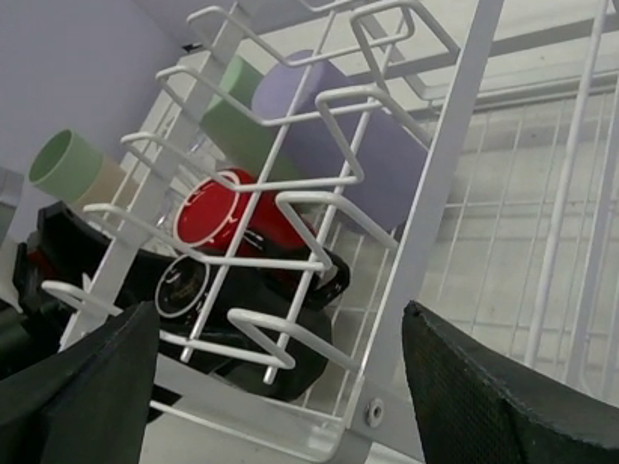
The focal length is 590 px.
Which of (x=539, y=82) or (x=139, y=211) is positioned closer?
(x=139, y=211)

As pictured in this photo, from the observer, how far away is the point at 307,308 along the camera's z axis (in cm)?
41.6

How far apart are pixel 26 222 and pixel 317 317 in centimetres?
58.9

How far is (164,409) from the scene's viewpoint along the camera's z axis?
33.6 centimetres

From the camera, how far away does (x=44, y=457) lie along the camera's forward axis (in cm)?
7.6

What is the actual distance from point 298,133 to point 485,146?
0.609ft

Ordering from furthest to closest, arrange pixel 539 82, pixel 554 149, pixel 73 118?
1. pixel 73 118
2. pixel 539 82
3. pixel 554 149

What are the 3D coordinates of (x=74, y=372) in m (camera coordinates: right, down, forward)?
(-0.037, 0.022, 0.093)

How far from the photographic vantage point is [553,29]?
0.36 meters

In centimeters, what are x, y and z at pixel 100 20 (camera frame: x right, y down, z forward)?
(-32.7, -33.0, 90.5)

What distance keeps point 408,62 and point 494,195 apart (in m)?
0.12

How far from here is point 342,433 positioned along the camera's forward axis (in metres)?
0.15

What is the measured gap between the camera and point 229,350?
0.961 ft

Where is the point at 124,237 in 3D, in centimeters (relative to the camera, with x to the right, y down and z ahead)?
(-8.5, 0.2, 26.8)

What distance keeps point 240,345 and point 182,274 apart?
0.06 meters

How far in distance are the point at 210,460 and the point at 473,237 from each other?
283mm

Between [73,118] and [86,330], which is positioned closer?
[86,330]

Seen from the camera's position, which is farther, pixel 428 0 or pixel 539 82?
pixel 428 0

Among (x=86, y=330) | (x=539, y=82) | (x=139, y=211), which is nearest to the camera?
(x=86, y=330)

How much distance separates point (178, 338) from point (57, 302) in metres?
0.07

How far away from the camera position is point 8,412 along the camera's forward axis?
0.247 feet

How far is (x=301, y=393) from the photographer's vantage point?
1.392 ft

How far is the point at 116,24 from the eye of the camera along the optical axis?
3.042 ft
